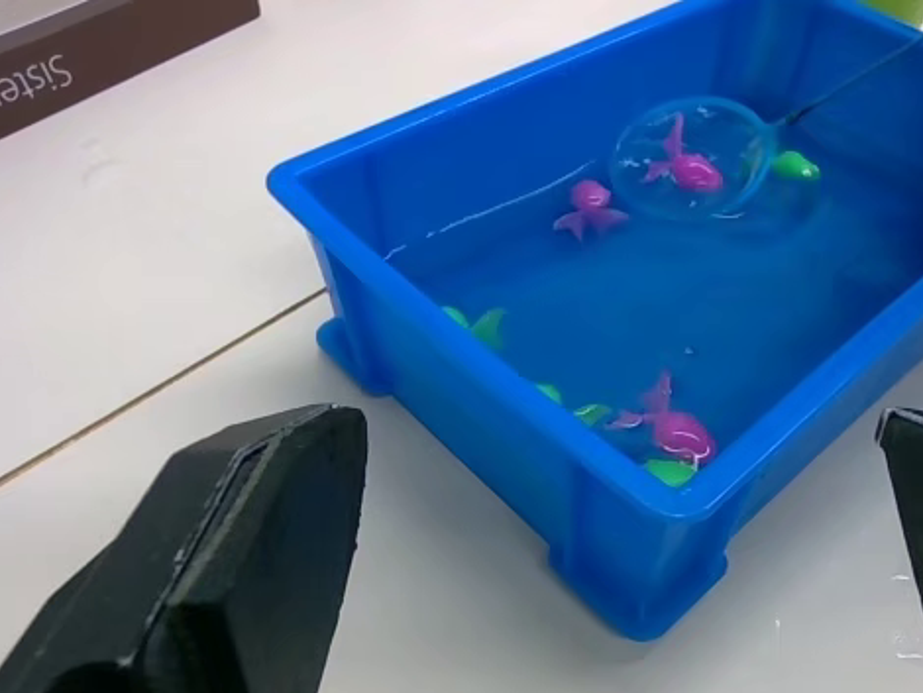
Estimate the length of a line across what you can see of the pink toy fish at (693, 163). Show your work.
True span ≈ 3.1 cm
Edge pixels: (664, 148), (722, 178)
Span in the image = sqrt((722 - 664)^2 + (178 - 148)^2) = 65 px
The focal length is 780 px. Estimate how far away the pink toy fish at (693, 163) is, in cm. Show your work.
Depth = focal length * true span / span in the image = 780 * 3.1 / 65 = 37.2 cm
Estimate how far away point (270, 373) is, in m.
0.310
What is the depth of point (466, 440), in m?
0.273
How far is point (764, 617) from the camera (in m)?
0.259
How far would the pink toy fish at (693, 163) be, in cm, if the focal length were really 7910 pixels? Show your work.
Depth = focal length * true span / span in the image = 7910 * 3.1 / 65 = 377.2 cm
